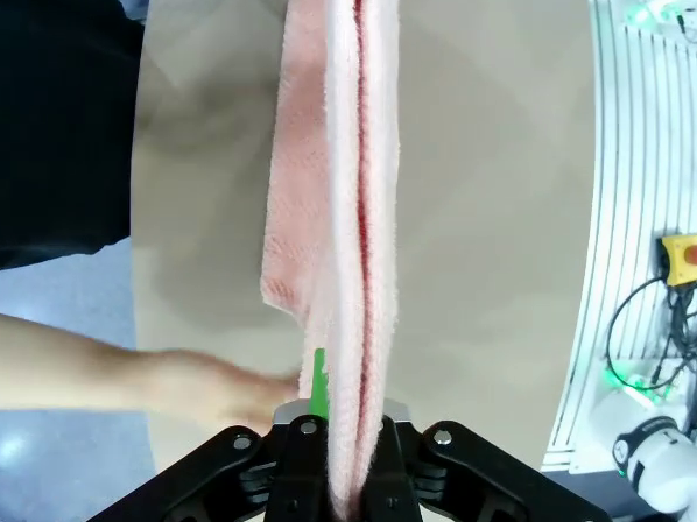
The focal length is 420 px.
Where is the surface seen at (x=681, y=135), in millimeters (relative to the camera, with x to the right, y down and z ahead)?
(593, -222, 563)

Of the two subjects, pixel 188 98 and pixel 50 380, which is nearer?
pixel 50 380

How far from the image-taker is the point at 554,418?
516 millimetres

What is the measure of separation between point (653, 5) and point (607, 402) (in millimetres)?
711

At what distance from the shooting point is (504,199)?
0.478 metres

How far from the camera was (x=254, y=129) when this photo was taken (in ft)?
1.596

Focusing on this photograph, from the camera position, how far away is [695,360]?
582 millimetres

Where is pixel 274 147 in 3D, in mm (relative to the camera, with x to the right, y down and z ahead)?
(-87, -134, 483)

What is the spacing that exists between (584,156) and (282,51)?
1.284 ft

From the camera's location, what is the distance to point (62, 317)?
1.527 m

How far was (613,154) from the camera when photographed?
0.583 meters

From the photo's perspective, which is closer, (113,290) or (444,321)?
(444,321)

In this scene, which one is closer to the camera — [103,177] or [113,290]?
[103,177]

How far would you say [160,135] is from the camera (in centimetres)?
49.6

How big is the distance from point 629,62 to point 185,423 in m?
0.923

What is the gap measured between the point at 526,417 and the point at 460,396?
4.10 inches

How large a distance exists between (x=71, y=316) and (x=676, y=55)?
2.119 metres

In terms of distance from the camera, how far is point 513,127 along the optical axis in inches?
18.22

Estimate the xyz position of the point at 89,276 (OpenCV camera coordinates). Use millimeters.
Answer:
(-1043, 64, 1484)

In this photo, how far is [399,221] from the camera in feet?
1.609

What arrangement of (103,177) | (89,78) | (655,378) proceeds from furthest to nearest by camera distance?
(655,378) → (103,177) → (89,78)

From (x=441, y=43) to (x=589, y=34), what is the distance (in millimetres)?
206

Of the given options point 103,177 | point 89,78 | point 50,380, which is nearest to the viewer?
point 50,380
